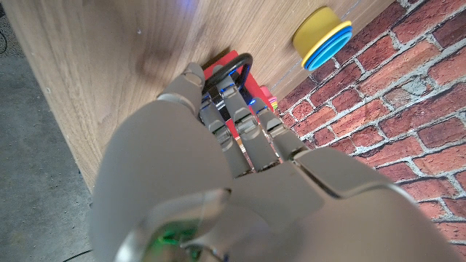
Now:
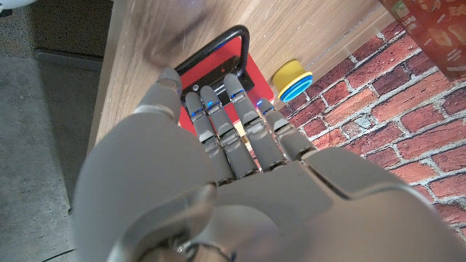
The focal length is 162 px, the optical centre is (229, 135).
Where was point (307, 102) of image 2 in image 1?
[336, 69]
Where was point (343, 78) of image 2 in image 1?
[387, 31]
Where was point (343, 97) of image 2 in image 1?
[386, 57]
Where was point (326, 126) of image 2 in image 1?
[362, 98]
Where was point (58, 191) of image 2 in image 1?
[83, 185]
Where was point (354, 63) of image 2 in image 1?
[405, 8]
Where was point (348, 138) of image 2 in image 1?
[392, 110]
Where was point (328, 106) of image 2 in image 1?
[364, 72]
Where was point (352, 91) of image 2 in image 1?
[400, 47]
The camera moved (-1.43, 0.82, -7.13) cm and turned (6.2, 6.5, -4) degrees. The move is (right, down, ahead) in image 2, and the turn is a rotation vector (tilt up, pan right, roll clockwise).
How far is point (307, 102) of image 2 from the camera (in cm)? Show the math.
In image 1: (336, 69)
Lens distortion: small, but non-square pixels can throw off triangulation
Estimated depth ≈ 72.6 cm
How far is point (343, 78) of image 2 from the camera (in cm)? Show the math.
In image 1: (387, 31)
Lens distortion: small, but non-square pixels can throw off triangulation
Estimated depth ≈ 63.2 cm
